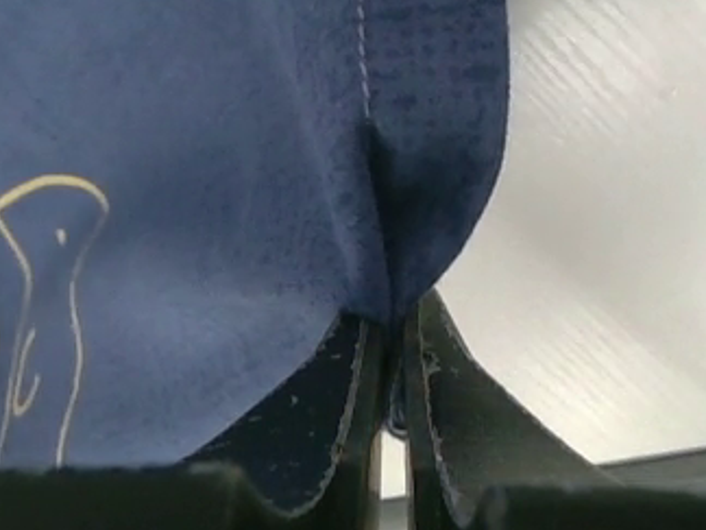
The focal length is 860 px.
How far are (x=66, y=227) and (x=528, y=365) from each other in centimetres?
18.8

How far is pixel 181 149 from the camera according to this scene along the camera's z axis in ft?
0.886

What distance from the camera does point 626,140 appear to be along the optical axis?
0.216 m

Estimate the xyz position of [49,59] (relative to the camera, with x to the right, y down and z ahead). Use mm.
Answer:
(-99, -67, 280)

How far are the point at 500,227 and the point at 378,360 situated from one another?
0.527 feet

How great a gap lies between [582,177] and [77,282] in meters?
0.211

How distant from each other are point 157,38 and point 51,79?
0.196 feet

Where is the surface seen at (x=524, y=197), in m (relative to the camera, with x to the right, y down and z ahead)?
(0.050, -0.020, 0.248)

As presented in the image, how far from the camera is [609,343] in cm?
28.7

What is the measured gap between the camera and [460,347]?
11.1cm

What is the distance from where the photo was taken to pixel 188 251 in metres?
0.284

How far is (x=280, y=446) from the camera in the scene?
8.2 centimetres

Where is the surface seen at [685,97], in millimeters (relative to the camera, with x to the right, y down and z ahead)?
(80, -40, 198)

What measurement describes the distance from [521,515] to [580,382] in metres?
0.292

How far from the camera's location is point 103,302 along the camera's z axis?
1.093 feet

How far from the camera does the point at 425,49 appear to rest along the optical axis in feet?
0.472

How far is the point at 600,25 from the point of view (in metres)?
0.192
